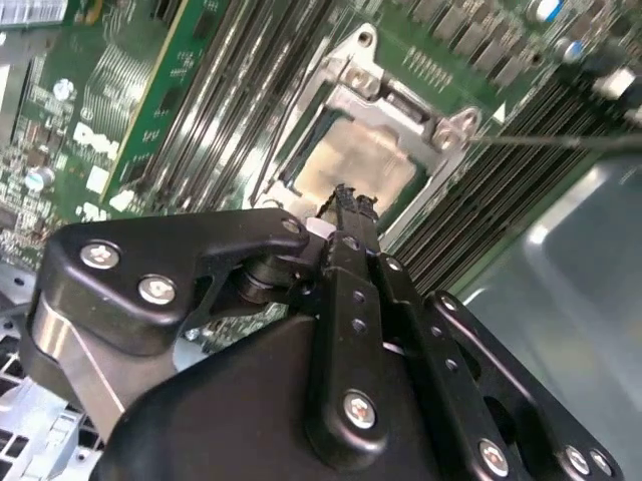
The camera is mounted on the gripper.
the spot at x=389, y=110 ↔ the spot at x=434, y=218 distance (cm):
6.0
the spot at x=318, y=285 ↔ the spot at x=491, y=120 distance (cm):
11.8
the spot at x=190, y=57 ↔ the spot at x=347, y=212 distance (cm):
8.0
